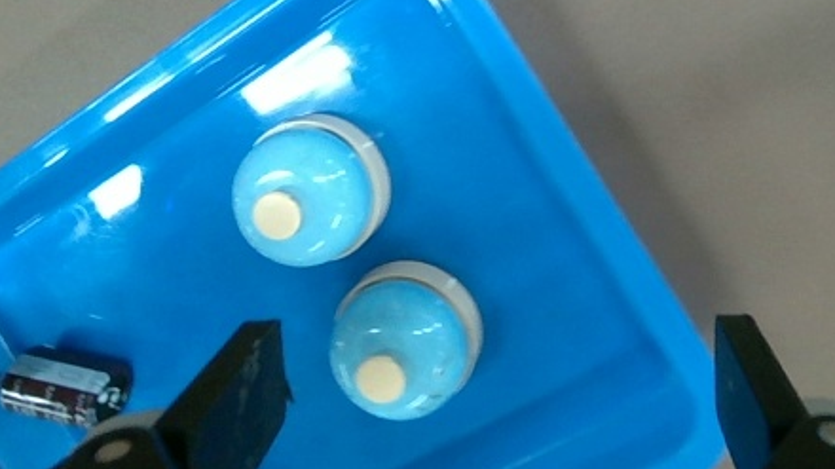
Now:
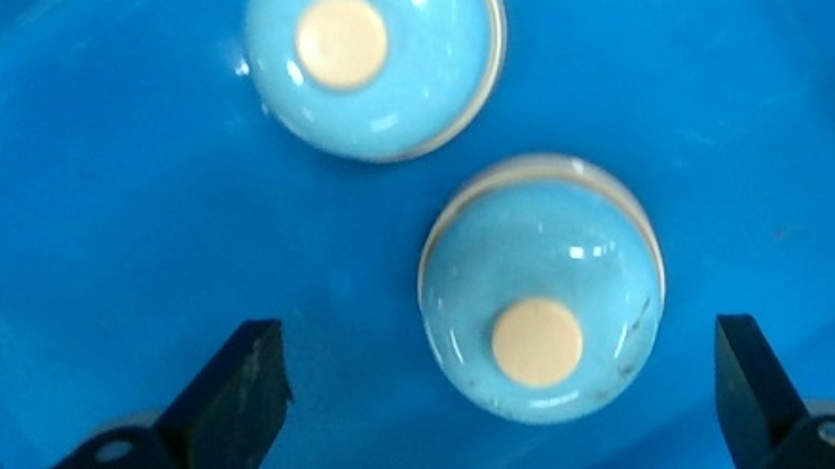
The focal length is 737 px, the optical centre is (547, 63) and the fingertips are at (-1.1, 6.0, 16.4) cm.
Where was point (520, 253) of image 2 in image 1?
[378, 326]
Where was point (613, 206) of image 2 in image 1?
[440, 297]
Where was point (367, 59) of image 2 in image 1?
[288, 225]
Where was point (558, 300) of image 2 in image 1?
[396, 355]
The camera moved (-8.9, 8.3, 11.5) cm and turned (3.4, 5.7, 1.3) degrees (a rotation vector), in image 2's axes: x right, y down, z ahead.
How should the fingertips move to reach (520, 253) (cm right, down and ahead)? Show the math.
Match in image 1: (378, 326)
Lens distortion: small
With the camera's turn undone = (378, 326) rotated by (-3.4, -5.7, -1.3) degrees = (301, 390)
Shift in x = 301 - 520 = -219 px
Pixels from centre = 301 - 547 = -246 px
Depth = (focal length × move right - pixels from centre × move ahead) / shift = (737 × (-8.9) - (-246) × 11.5) / (-219) = (-6559.3 - (-2829)) / (-219) = -3730.3 / (-219) = 17.0 cm
Right of the camera = (x - centre x) × depth / focal length = (520 - 547) × 17.0 / 737 = -0.6 cm
Down from the camera = (y - centre y) × depth / focal length = (253 - 63) × 17.0 / 737 = 4.4 cm
From the fingertips = (right, down, depth) - fingertips = (-0.6, 4.4, 17.0) - (-1.1, 6.0, 16.4) = (0.5, -1.6, 0.6) cm
Between the fingers? maybe
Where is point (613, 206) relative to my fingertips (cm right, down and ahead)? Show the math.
Match in image 1: (440, 297)
Lens distortion: small
With the camera's turn undone = (440, 297) rotated by (-3.4, -5.7, -1.3) degrees = (367, 355)
Shift in x = 367 - 613 = -246 px
Pixels from centre = 367 - 547 = -180 px
Depth = (focal length × move right - pixels from centre × move ahead) / shift = (737 × (-8.9) - (-180) × 11.5) / (-246) = (-6559.3 - (-2070)) / (-246) = -4489.3 / (-246) = 18.2 cm
Right of the camera = (x - centre x) × depth / focal length = (613 - 547) × 18.2 / 737 = 1.6 cm
Down from the camera = (y - centre y) × depth / focal length = (206 - 63) × 18.2 / 737 = 3.5 cm
From the fingertips = (right, down, depth) - fingertips = (1.6, 3.5, 18.2) - (-1.1, 6.0, 16.4) = (2.7, -2.5, 1.8) cm
Between the fingers? no
